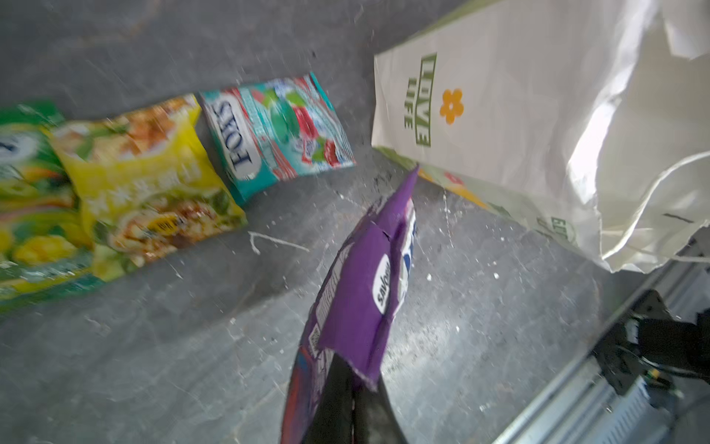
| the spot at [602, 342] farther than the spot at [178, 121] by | 0.153 metres |
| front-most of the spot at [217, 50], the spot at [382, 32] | the spot at [217, 50] |
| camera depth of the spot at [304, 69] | 0.347 metres |
